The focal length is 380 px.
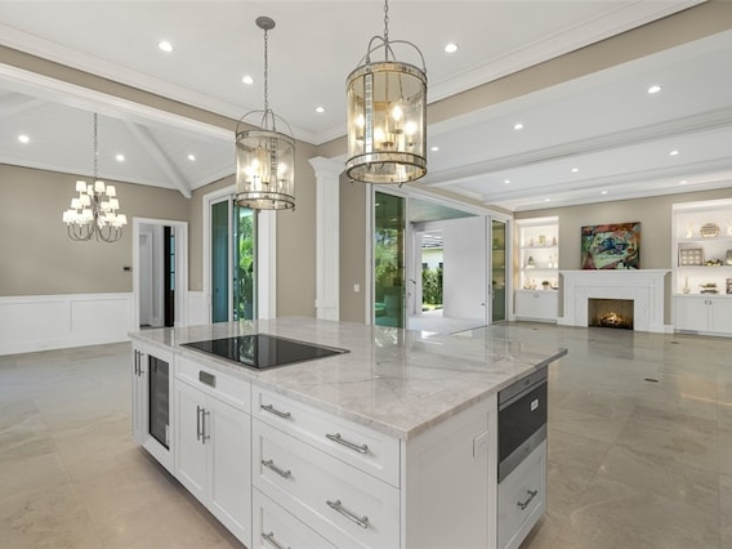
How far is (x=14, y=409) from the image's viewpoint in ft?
11.8

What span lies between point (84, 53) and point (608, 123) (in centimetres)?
547

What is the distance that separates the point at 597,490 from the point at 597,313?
8.06 metres

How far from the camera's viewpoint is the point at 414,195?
23.2 feet

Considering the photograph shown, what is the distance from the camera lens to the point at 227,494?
178 cm

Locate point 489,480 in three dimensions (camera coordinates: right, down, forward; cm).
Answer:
(47, 79, 145)

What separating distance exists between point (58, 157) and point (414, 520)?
767 centimetres

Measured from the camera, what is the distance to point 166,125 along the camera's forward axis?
152 inches

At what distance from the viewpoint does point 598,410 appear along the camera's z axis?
3594 mm

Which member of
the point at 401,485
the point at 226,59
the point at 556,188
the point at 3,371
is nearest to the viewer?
the point at 401,485

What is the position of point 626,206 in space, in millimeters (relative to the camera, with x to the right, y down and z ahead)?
(5889, -1530, 8558)

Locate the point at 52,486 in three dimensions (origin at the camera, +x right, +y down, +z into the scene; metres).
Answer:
(-1.95, 1.32, 2.35)

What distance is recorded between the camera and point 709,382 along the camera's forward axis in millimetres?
4448

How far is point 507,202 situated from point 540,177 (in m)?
2.05

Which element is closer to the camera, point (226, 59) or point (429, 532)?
point (429, 532)

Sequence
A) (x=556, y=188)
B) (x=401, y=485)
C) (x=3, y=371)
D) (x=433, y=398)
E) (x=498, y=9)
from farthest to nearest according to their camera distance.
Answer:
(x=556, y=188), (x=3, y=371), (x=498, y=9), (x=433, y=398), (x=401, y=485)

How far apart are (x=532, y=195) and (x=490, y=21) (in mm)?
6344

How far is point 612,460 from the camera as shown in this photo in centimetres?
267

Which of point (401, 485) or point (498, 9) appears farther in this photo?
point (498, 9)

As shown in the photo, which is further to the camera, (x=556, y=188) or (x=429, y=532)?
(x=556, y=188)

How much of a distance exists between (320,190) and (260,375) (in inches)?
149

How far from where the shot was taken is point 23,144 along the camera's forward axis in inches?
226

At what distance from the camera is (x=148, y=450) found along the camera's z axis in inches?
100
